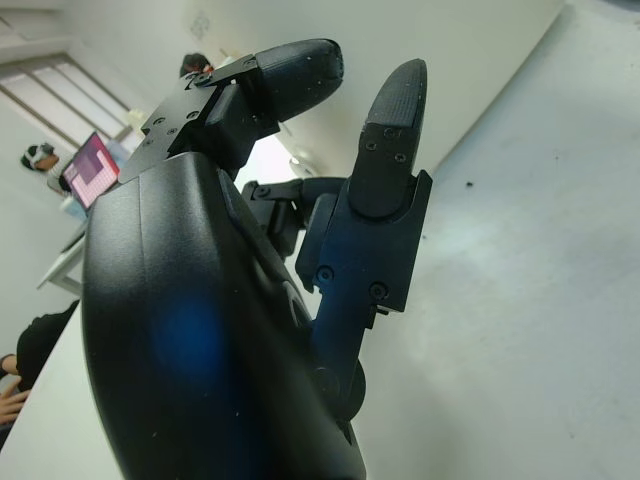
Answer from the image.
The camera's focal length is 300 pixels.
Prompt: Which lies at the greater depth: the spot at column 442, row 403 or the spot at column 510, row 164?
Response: The spot at column 510, row 164, I'd say.

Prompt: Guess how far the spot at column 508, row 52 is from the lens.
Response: The spot at column 508, row 52 sits about 5.1 inches away.

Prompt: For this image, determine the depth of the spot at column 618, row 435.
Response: The depth is 2.4 inches.

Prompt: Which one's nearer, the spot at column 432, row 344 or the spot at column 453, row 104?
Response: The closer one is the spot at column 432, row 344.

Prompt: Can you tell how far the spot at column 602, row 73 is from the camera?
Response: Depth: 4.3 inches.

